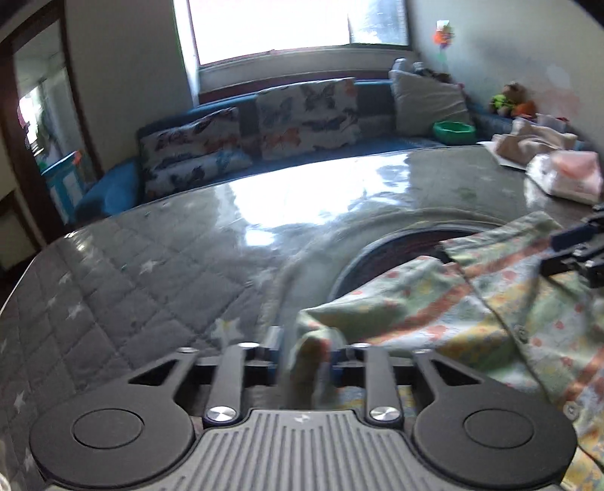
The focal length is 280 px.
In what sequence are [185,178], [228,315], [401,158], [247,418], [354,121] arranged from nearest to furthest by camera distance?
[247,418] < [228,315] < [401,158] < [185,178] < [354,121]

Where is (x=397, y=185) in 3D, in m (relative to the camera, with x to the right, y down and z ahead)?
(0.119, -0.102, 0.333)

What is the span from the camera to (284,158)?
147.8cm

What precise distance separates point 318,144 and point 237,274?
146.4cm

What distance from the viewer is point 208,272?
0.24 metres

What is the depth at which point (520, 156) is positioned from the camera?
0.38 m

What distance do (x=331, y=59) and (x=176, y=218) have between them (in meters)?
2.45

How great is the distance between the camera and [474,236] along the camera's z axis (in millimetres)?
237

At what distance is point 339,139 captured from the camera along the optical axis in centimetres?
153.0

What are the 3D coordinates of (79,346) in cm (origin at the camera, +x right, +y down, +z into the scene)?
(-20.2, 7.3, 18.5)

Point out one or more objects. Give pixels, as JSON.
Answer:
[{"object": "green bowl", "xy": [453, 130]}]

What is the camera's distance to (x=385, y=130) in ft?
5.50

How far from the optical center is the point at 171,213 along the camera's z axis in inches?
13.94

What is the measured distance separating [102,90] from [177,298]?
1975 millimetres

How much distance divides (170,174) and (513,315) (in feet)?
5.03

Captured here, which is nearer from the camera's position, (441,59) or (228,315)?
(228,315)

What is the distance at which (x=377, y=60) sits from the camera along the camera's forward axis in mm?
2061

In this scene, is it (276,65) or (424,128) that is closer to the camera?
(424,128)
